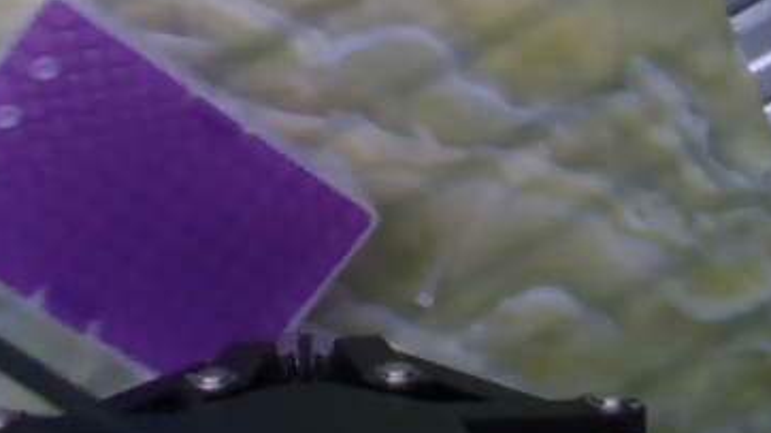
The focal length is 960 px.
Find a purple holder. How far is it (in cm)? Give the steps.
Location: (96, 190)
Edges: (60, 321), (210, 103)
Span in pixels = √((210 − 60)² + (321 − 103)²) = 265 px
Real span ≈ 8.1 cm
Depth = focal length × real span ÷ span in pixels = 960 × 8.1 ÷ 265 = 29.3 cm
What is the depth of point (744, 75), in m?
0.359
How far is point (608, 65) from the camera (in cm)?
34.9
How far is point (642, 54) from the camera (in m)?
0.350
